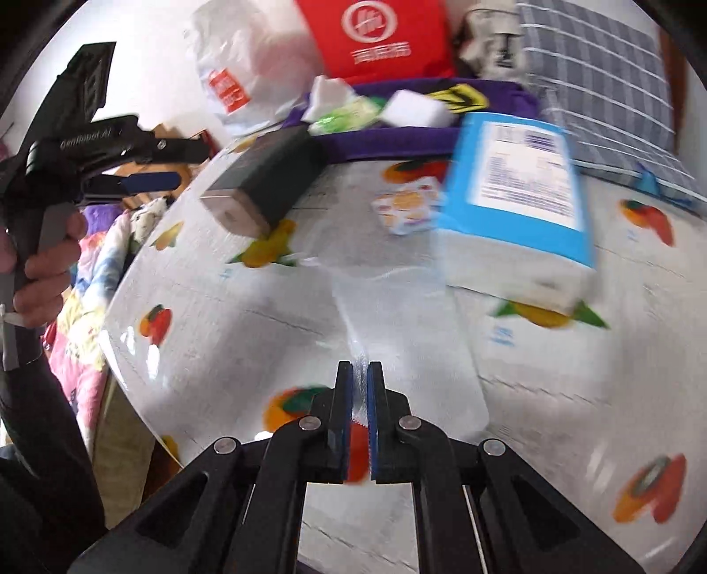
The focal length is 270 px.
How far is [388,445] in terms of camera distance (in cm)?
7.0

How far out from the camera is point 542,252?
4.35 inches

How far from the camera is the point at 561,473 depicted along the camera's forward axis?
97 millimetres

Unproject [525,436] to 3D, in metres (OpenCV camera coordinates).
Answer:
(0.092, 0.076, 0.117)

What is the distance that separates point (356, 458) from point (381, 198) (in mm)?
213

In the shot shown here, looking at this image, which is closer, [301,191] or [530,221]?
[530,221]

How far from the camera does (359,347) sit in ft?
0.572

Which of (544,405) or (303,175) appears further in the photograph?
(303,175)

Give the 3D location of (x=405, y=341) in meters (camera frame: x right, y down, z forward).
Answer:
(0.029, 0.026, 0.167)

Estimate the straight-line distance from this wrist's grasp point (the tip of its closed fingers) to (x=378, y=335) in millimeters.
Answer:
48

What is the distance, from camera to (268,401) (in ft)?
0.566

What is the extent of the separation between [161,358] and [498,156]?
0.348 metres

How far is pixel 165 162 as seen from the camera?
0.400 ft

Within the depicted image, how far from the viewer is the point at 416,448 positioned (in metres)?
0.067

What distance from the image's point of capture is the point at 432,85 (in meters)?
0.322

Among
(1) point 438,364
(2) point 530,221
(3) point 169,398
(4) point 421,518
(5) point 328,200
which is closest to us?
(4) point 421,518

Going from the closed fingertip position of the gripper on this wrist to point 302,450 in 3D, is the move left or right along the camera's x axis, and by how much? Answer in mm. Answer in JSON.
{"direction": "left", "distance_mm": 17}

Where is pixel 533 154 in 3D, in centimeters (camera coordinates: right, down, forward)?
(12.0, -10.0, 13.9)

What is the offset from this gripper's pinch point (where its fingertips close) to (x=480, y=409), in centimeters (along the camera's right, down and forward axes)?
(6.7, 2.5, 0.4)

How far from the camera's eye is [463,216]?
13.1 cm

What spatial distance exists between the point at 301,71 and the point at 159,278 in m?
0.441

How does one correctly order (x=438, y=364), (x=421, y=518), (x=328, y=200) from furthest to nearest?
(x=328, y=200)
(x=438, y=364)
(x=421, y=518)

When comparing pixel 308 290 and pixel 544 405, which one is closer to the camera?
pixel 544 405

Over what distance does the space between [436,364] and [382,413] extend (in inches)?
3.22

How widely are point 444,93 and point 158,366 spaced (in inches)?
19.61

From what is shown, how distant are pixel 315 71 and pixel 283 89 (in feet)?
0.264

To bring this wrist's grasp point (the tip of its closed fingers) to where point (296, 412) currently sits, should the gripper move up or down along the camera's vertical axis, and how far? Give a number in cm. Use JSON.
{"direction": "down", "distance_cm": 3.7}
